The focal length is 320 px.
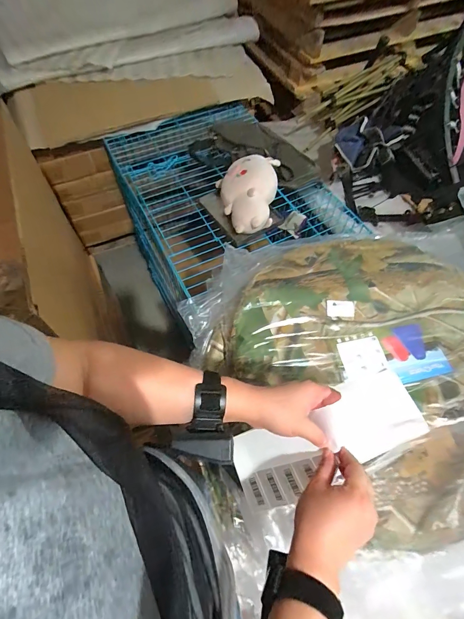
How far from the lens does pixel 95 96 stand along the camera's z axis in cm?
134.5

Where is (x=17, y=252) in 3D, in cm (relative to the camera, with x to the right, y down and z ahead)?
(-65.4, -17.3, 98.0)

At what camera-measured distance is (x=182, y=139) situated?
1221 mm

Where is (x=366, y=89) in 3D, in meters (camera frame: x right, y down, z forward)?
(0.553, -0.904, 1.319)

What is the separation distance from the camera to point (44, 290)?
1424 mm

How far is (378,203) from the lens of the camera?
117.8 centimetres

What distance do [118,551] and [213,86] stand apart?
1.573m

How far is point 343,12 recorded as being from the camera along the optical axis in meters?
1.367

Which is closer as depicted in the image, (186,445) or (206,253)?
(186,445)

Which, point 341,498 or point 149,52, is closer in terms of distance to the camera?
point 341,498

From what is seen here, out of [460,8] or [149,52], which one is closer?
[149,52]

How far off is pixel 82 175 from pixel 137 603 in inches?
55.93

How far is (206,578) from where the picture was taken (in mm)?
320

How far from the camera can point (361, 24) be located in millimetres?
1458

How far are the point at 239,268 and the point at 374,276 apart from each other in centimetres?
27.8

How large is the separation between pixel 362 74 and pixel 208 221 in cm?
97.3

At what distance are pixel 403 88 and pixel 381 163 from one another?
0.347 meters

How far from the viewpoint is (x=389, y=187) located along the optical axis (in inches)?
47.12

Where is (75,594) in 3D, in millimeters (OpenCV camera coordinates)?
(-80, 146, 164)

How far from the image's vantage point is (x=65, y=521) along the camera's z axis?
0.572 ft

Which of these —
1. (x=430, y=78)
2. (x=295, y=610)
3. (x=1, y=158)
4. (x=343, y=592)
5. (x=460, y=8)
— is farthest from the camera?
(x=460, y=8)

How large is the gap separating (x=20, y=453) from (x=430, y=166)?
135.1 cm

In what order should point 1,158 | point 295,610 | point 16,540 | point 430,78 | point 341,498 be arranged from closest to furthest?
point 16,540
point 295,610
point 341,498
point 1,158
point 430,78
